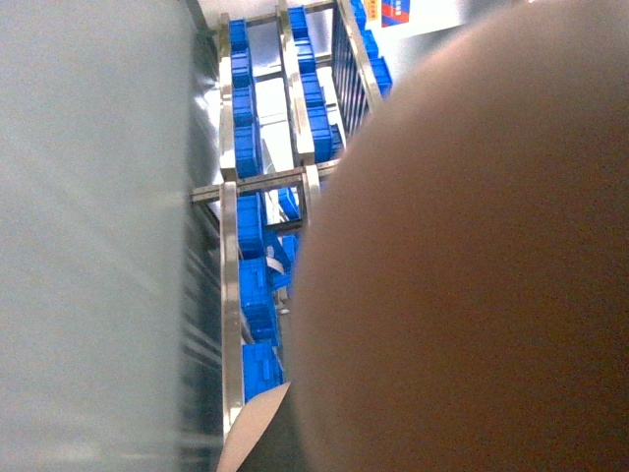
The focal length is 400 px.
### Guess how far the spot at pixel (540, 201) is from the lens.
~0.053 m.

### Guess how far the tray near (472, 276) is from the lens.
~0.054 m.

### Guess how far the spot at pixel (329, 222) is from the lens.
~0.074 m.

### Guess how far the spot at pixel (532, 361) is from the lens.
~0.050 m.

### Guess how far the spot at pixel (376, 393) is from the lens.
~0.061 m.

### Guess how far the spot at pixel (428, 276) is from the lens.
~0.057 m.

